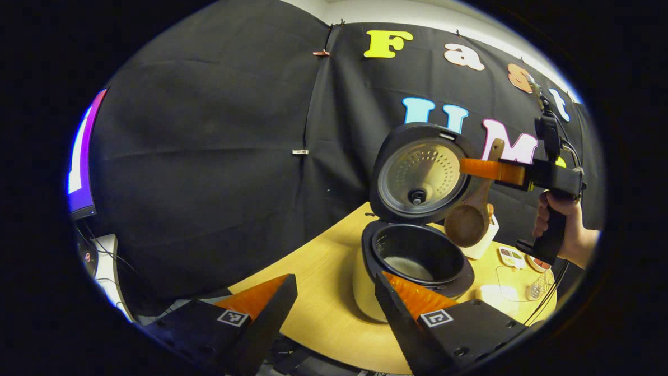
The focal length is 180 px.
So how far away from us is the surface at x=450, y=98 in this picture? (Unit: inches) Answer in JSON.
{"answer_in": 25.9}
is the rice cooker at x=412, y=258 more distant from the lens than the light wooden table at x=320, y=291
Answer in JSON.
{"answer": true}
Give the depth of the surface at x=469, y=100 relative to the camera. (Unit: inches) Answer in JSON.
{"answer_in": 23.8}
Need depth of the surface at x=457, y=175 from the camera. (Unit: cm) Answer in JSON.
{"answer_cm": 33.5}
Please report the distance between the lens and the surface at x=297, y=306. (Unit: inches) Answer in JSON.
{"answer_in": 11.7}
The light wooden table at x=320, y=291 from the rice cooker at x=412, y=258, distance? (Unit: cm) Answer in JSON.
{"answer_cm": 25.6}
